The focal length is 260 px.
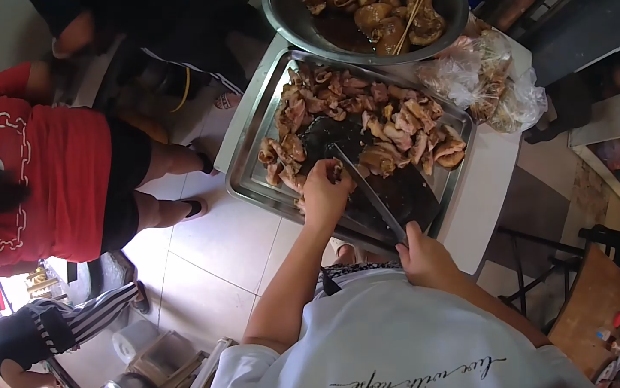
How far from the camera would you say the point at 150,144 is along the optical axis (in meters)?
0.73

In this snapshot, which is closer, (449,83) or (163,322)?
(449,83)

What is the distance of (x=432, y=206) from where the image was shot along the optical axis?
18.22 inches

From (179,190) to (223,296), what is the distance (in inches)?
25.33

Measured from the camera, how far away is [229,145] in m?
0.53

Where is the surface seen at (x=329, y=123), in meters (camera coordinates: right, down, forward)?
(0.036, -0.135, 0.490)

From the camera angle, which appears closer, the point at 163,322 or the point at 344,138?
the point at 344,138

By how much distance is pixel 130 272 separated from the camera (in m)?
1.42

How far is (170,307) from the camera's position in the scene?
140.4cm

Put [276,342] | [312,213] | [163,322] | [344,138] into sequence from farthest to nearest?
[163,322], [344,138], [312,213], [276,342]

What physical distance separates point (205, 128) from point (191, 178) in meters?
0.29

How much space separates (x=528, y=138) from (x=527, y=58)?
0.93m

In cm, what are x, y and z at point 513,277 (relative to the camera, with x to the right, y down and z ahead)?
(113.9, 45.9, 109.4)

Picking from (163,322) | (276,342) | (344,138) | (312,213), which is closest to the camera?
(276,342)

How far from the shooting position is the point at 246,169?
524 mm

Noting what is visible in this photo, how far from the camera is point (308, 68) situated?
1.594ft

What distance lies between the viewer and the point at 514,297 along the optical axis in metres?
1.05

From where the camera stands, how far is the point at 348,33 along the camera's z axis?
0.49 m

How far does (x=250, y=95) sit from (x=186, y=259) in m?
1.15

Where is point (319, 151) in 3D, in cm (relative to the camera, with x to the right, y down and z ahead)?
(1.8, -8.0, 49.1)

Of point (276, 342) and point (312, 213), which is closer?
point (276, 342)

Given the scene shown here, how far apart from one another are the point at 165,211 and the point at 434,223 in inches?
38.91

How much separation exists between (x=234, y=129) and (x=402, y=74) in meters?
0.37
